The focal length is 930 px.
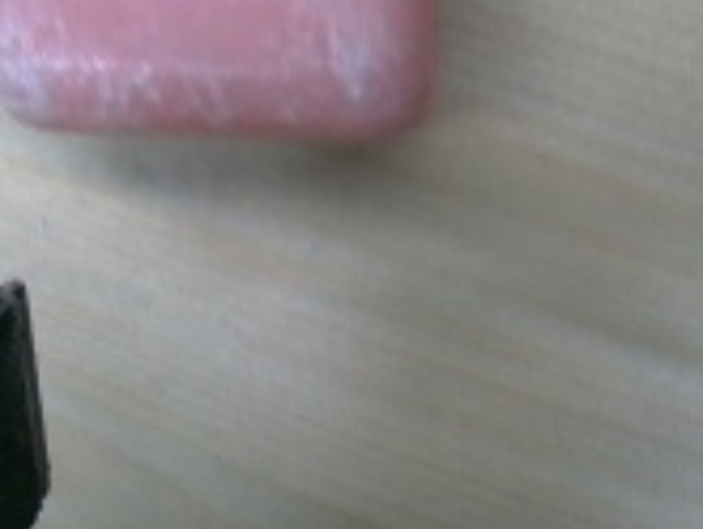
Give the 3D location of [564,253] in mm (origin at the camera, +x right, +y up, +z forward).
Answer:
(32, 2, 135)

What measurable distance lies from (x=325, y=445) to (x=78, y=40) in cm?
7.2

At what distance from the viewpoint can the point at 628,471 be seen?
0.14 metres

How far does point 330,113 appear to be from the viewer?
0.348ft

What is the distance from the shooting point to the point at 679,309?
135 millimetres

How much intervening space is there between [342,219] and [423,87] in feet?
0.11

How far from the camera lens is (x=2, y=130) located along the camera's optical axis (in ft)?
0.47

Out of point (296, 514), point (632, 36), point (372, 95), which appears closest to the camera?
point (372, 95)

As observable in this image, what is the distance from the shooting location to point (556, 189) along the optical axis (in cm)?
13.4

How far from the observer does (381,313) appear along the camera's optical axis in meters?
0.14

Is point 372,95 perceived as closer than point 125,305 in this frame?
Yes

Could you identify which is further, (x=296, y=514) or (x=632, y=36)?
(x=296, y=514)

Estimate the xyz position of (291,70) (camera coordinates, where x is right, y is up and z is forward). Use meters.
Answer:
(-0.006, 0.022, 0.104)

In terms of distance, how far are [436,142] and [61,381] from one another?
0.07m

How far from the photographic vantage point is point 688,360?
13.6cm

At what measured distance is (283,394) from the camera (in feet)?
0.48

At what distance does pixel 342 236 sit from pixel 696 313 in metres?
0.05

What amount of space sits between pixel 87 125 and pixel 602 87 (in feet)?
0.23

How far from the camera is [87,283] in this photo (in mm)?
146

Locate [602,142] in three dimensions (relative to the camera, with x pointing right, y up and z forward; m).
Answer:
(0.036, 0.017, 0.131)

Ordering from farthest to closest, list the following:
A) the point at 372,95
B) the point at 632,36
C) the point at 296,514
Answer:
the point at 296,514, the point at 632,36, the point at 372,95

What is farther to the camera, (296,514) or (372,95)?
(296,514)
